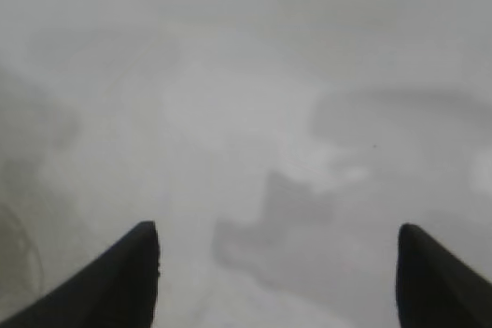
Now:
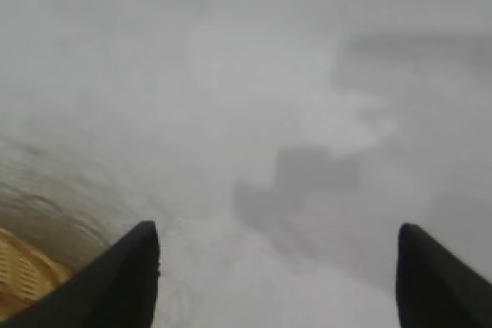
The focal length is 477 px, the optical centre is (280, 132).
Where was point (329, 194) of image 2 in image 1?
[292, 265]
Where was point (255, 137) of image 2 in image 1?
[220, 209]
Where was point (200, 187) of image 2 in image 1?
[165, 260]
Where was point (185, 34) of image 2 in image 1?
[153, 109]
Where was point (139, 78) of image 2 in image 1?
[107, 152]
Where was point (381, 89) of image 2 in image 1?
[339, 162]
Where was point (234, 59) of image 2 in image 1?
[200, 133]
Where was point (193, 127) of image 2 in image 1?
[160, 200]
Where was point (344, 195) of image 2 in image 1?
[307, 266]
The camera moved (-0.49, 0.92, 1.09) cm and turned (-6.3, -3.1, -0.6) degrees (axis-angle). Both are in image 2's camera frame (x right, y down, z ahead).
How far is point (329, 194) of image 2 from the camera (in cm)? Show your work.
Same point in image 1: (292, 265)
Lens distortion: small
Without the rotation = (292, 265) rotated by (6.3, 3.1, 0.6) degrees = (316, 210)
Parallax in y = 210 - 194 = 16 px
Pixels from centre = 210 - 132 = 78 px
Depth = (focal length × move down - pixels from centre × move ahead) / parallax = (477 × 0.92 - 78 × 1.09) / 16 = (438.84 - 85.02) / 16 = 353.82 / 16 = 22.1 cm
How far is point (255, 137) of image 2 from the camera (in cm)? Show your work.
Same point in image 1: (220, 209)
Lens distortion: small
Without the rotation = (220, 209) rotated by (6.3, 3.1, 0.6) degrees = (246, 155)
Parallax in y = 155 - 137 = 18 px
Pixels from centre = 155 - 132 = 23 px
Depth = (focal length × move down - pixels from centre × move ahead) / parallax = (477 × 0.92 - 23 × 1.09) / 18 = (438.84 - 25.07) / 18 = 413.77 / 18 = 23.0 cm
